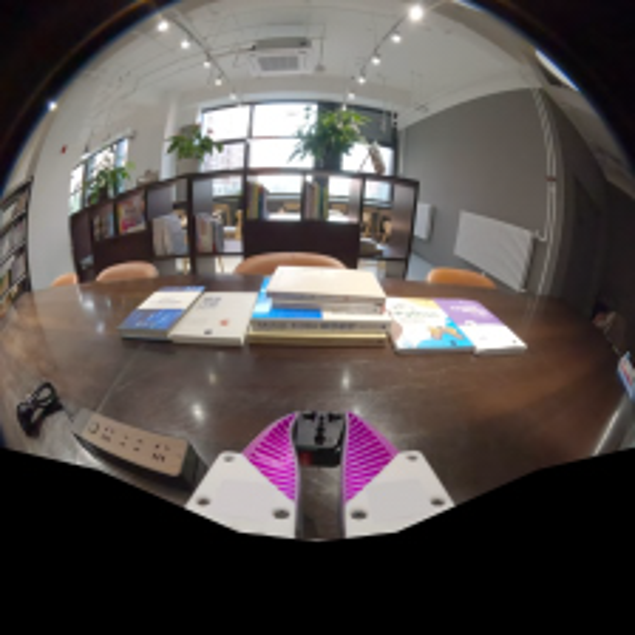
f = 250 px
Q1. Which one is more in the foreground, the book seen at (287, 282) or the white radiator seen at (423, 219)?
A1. the book

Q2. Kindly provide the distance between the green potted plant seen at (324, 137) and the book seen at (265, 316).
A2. 1503 mm

